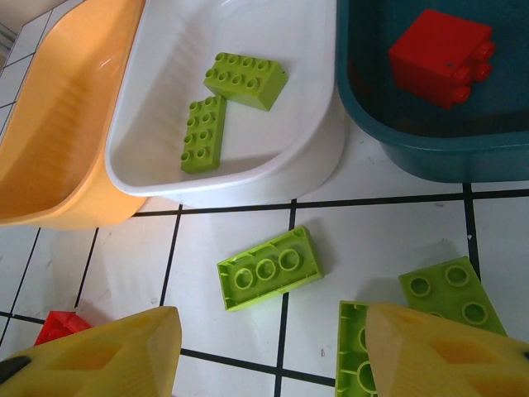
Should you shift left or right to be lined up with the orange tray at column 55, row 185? Left
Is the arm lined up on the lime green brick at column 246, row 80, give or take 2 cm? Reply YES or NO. NO
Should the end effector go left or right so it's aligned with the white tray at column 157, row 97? Left
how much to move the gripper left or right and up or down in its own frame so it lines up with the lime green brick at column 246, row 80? 1.6 cm left; 4.4 cm up
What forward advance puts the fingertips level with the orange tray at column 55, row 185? 24.8 cm
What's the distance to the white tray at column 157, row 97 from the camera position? 26.6 cm
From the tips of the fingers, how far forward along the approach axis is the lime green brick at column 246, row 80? 19.4 cm
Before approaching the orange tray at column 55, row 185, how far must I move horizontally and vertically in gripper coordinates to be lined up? 22.5 cm left; 6.6 cm down
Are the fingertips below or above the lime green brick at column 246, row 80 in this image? Below
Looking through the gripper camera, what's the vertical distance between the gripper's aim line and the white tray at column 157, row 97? 3.0 cm up
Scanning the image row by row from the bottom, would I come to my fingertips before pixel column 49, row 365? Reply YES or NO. NO
